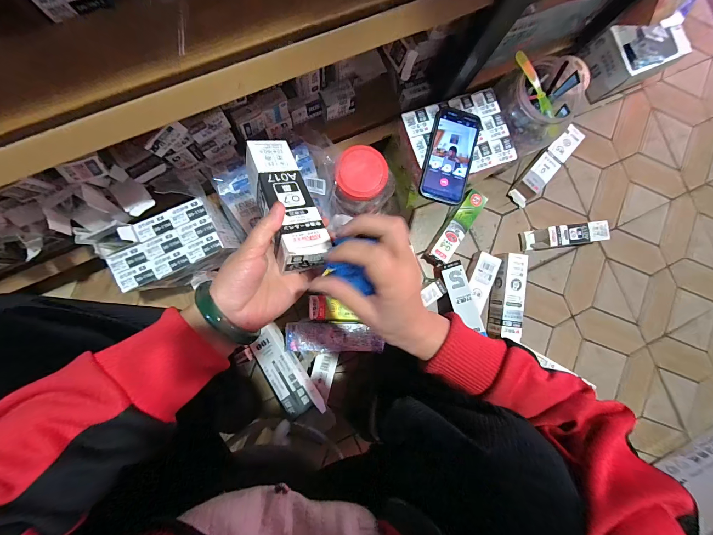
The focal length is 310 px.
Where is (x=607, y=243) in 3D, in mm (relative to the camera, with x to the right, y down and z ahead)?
(606, -58, 737)

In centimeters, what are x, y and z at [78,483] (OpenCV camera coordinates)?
(-20.1, 15.6, 22.0)

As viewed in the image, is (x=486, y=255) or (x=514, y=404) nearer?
(x=514, y=404)

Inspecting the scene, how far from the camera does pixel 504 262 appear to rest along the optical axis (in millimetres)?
680

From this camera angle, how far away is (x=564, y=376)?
0.30m

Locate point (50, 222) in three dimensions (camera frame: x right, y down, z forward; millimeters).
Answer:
(-394, -58, 394)

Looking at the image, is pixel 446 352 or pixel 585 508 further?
pixel 446 352

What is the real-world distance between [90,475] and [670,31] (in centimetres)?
119.1

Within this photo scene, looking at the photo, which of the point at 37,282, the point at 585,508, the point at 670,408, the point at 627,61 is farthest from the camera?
the point at 670,408

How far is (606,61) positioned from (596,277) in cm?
49.5

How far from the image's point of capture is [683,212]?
2.523ft

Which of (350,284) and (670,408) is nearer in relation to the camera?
(350,284)

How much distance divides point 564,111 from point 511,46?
0.16 metres

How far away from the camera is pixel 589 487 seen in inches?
8.20

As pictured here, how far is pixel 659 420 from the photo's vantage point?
2.451 ft

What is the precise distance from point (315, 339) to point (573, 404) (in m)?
0.43

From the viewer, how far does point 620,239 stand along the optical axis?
0.74 metres

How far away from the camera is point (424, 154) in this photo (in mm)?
533

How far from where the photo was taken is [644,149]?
779 millimetres

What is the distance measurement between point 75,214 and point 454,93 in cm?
62.0

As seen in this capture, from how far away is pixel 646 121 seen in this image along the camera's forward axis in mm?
787

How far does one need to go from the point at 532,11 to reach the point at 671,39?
45.3cm

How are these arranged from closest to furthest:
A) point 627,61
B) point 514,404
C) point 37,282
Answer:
point 514,404, point 37,282, point 627,61
